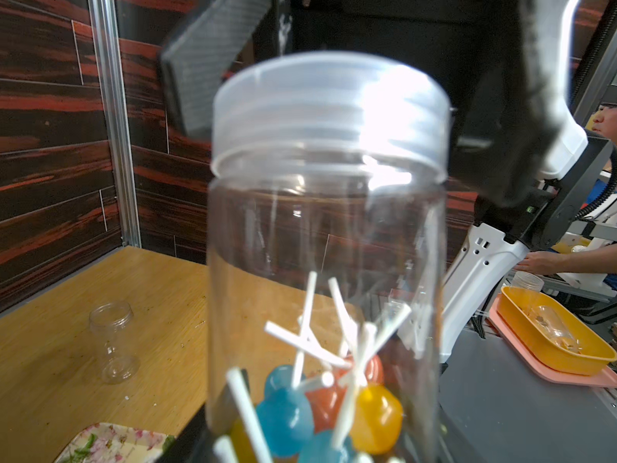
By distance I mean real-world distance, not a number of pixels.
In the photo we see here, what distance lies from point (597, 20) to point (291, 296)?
0.762 metres

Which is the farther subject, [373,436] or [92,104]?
[92,104]

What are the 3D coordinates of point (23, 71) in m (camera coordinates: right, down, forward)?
(-0.514, -0.270, 0.482)

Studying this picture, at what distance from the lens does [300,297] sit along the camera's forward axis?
61mm

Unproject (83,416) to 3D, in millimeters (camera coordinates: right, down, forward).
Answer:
(-320, 246, 371)

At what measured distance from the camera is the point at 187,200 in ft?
2.359

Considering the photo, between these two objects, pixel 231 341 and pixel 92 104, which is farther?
pixel 92 104

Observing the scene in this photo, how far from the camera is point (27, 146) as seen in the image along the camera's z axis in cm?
50.3

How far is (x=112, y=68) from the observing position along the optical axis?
0.620m

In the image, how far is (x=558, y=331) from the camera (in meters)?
0.613

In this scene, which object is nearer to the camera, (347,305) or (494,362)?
(347,305)

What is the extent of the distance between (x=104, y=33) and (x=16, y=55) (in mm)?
186

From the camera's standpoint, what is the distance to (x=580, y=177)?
0.288 metres

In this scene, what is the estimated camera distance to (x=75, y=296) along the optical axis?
55.5cm

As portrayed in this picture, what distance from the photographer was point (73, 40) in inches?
21.81

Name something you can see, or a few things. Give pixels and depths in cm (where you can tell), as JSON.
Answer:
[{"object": "candies", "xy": [294, 417]}, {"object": "lid", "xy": [329, 116]}, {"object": "jar", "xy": [326, 280], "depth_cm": 6.1}]

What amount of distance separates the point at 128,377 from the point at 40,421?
102 mm

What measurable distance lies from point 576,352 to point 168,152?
1103 mm
